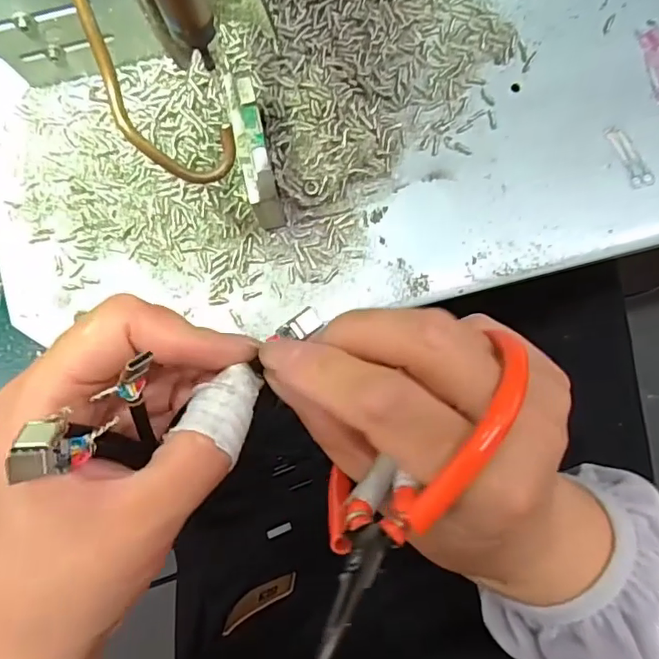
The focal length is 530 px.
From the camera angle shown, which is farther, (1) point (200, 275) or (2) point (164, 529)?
(1) point (200, 275)

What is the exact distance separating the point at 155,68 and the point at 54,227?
0.082 m

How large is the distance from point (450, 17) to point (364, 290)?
0.423 feet

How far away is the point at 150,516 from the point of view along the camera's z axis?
13.9 centimetres

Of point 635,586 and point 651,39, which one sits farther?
point 651,39

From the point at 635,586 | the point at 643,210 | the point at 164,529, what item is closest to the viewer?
the point at 164,529

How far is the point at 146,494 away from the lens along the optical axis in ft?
0.456

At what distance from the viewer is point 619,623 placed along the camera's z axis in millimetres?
193

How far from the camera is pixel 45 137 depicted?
23.2cm

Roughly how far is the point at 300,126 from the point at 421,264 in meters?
0.078

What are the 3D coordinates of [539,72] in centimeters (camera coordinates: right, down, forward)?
(9.3, -11.4, 23.4)

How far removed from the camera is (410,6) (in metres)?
0.235

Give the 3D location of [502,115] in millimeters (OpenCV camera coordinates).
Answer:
(76, -95, 234)

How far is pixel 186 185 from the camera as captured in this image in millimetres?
229

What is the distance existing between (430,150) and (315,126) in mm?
51

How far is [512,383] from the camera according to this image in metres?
0.142

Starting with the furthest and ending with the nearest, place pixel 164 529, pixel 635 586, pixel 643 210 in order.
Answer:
1. pixel 643 210
2. pixel 635 586
3. pixel 164 529

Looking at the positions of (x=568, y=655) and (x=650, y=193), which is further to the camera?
(x=650, y=193)

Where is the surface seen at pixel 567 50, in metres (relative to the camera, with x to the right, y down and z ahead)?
(0.106, -0.124, 0.235)

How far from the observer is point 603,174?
0.761 ft

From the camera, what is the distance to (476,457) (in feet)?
0.429

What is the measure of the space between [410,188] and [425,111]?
0.116 ft

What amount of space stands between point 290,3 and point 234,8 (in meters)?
0.084
